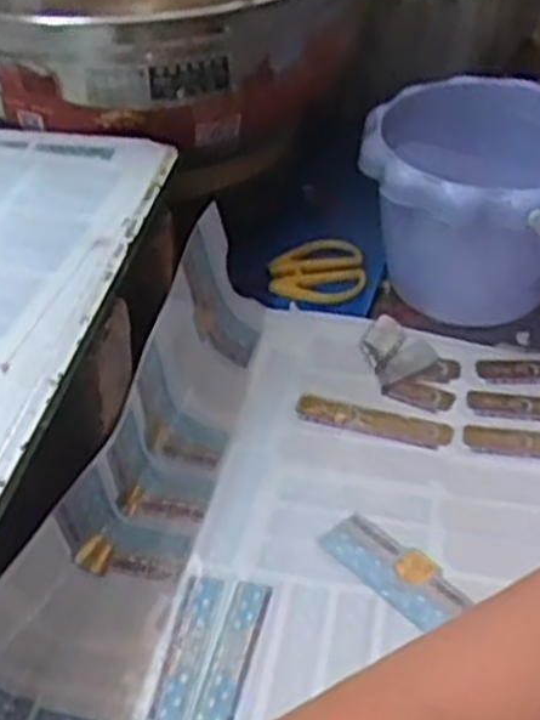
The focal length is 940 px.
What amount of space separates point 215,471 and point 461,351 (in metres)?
0.184

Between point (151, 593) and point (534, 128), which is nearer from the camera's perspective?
point (151, 593)

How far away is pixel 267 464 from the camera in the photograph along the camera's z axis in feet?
1.753

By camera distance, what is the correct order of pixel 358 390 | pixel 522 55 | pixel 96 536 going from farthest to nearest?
pixel 522 55 → pixel 358 390 → pixel 96 536

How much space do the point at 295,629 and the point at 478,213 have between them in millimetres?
250

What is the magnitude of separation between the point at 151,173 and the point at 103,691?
0.856ft

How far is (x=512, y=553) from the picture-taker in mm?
486

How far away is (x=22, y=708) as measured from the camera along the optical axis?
0.409 meters

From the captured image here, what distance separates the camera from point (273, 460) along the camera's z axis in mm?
536

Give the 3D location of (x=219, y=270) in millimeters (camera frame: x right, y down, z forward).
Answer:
(-31, -54, 584)

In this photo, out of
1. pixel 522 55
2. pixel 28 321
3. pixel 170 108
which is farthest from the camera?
pixel 522 55

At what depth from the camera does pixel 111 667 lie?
427 millimetres

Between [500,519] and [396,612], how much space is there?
0.290 feet

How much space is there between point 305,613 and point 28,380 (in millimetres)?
175

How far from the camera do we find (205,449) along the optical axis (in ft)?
1.771

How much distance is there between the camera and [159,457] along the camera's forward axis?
525 millimetres

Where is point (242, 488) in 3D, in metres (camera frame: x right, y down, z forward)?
(-0.016, 0.072, 0.520)

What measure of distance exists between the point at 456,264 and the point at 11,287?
272 mm

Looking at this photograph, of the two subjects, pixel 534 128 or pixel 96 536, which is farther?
pixel 534 128

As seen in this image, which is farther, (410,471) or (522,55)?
(522,55)

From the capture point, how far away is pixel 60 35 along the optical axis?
498 mm

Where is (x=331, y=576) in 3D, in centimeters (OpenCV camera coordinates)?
(3.1, 10.9, 46.8)

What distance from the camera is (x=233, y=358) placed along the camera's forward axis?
1.939 ft
